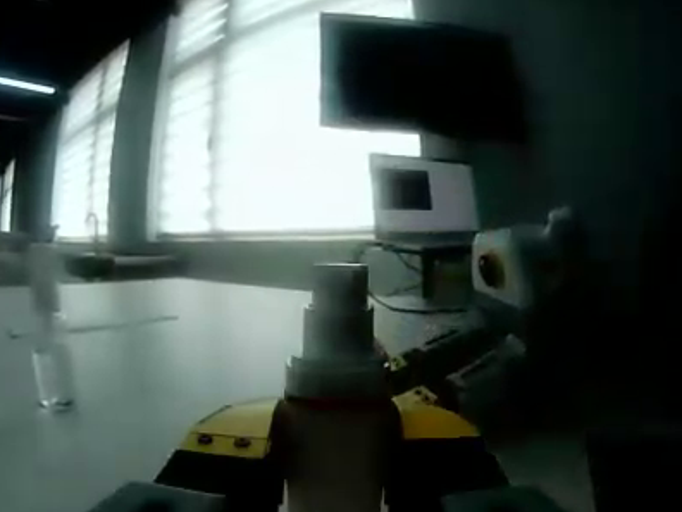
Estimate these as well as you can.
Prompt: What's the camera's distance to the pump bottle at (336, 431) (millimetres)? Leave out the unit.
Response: 92

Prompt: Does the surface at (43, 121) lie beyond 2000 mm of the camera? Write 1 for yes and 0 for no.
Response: 1

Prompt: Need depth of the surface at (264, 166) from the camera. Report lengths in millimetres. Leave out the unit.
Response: 1660

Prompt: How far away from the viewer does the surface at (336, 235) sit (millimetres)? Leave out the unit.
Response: 1449

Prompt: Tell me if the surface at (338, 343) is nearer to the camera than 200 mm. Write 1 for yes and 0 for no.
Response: 1

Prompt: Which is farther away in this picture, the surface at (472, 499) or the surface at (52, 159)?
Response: surface at (52, 159)

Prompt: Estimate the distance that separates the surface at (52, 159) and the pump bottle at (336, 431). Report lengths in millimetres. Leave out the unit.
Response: 4783

